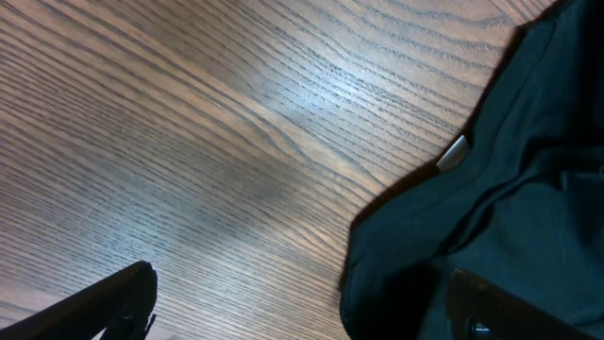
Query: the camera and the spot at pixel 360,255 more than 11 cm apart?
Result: yes
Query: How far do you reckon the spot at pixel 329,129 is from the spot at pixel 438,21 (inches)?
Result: Looks like 3.5 in.
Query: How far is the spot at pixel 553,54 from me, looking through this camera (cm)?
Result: Roughly 19.5 cm from the viewpoint.
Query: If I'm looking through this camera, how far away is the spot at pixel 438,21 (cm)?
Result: I'd say 17.8 cm.
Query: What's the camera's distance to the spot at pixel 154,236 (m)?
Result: It's roughly 0.183 m from the lens.
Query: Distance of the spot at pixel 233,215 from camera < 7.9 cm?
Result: no
